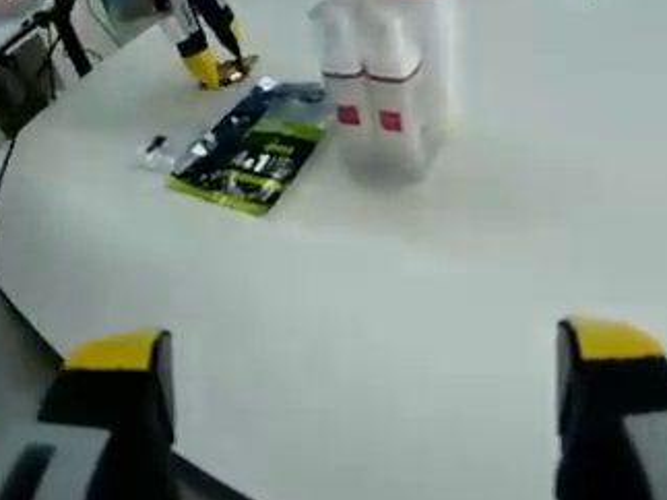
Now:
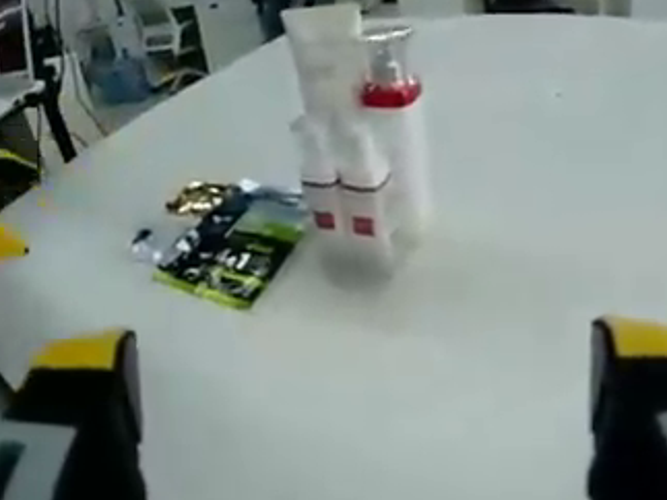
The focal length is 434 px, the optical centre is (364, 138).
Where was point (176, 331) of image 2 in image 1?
[191, 243]
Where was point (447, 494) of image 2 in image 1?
[474, 423]
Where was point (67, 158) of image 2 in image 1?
[82, 73]
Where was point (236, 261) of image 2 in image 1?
[254, 163]
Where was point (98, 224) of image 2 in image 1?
[112, 134]
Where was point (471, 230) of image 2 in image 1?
[503, 130]
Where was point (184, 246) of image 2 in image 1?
[200, 151]
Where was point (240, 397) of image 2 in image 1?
[257, 311]
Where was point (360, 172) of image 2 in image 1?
[387, 61]
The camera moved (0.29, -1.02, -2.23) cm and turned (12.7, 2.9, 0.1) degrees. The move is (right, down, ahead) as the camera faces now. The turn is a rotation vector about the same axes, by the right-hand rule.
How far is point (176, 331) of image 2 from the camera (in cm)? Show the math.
Same point in image 1: (191, 243)
Lens distortion: too large to triangulate
Depth by eye ~ 27.5 cm
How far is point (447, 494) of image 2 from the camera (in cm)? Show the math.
Same point in image 1: (474, 423)
Lens distortion: too large to triangulate
Depth by eye ~ 15.4 cm
